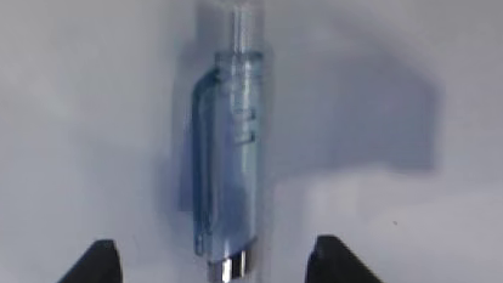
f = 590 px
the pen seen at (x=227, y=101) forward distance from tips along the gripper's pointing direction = 2.1 centimeters.
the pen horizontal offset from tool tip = Right: 0.5 centimeters.
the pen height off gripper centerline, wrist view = Up: 2.5 centimeters.
